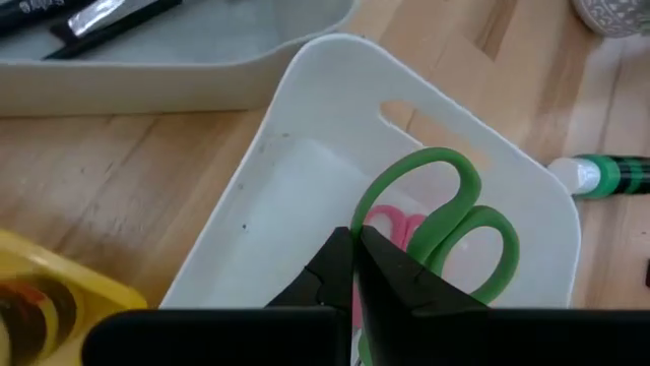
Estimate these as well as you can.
1. how far past the green-handled scissors at (439, 218) is pixel (625, 48), depth-wise
Roughly is fine.
About 22 centimetres.
2. depth from camera for the green bottle at (604, 176)
Roughly is fine.
About 23 centimetres.
3. Judging from the image, how far is the green bottle at (604, 176) from the white bin at (306, 133)? Roughly is fine.
About 22 centimetres.
